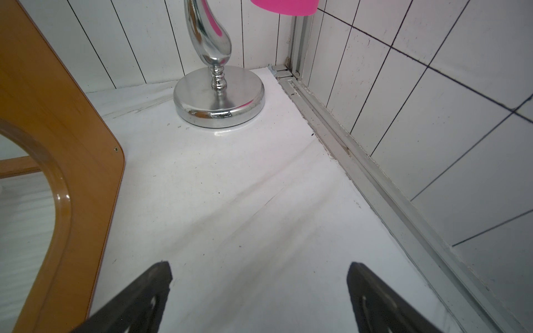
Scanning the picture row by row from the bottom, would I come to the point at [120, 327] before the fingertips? Yes
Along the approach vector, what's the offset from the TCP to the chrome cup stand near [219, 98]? 241 millimetres
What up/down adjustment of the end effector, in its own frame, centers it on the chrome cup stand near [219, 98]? 46 millimetres up
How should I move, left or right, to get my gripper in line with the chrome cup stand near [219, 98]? Left
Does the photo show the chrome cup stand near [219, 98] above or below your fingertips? Above
